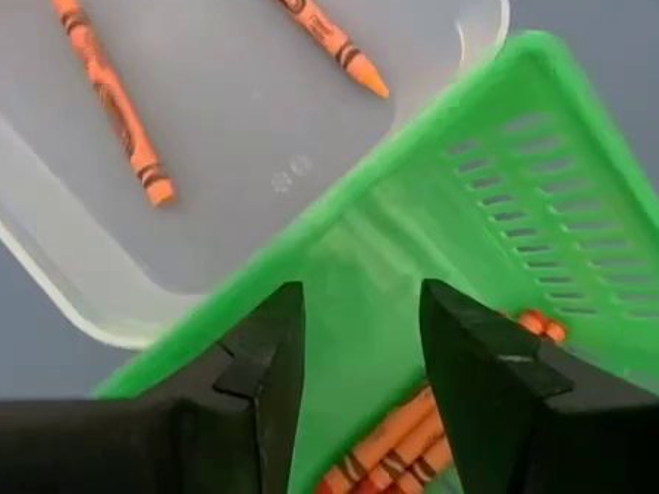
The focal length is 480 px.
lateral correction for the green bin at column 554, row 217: right
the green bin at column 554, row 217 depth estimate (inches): 6
